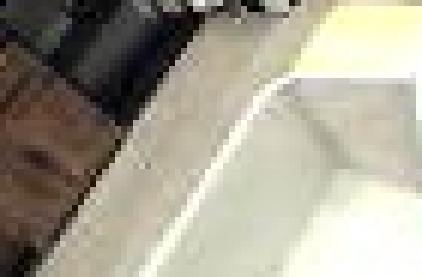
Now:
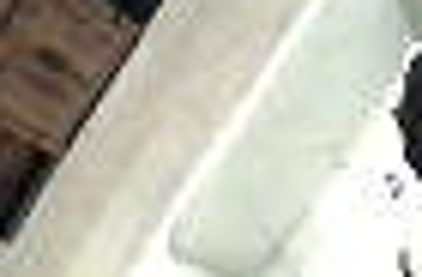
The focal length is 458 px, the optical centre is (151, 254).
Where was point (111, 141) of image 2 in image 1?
[94, 240]
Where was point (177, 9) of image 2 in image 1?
[158, 112]
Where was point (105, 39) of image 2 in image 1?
[90, 140]
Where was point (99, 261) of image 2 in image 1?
out of view
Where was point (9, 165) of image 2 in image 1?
out of view
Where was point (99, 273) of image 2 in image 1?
out of view
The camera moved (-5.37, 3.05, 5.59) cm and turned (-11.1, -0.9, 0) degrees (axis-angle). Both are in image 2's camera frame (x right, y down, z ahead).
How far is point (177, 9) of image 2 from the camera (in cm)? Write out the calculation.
In image 1: (158, 112)
Lens distortion: too large to triangulate
Depth by eye ≈ 216.4 cm
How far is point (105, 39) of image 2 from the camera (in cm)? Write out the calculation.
In image 1: (90, 140)
Lens distortion: too large to triangulate
Depth by eye ≈ 219.2 cm
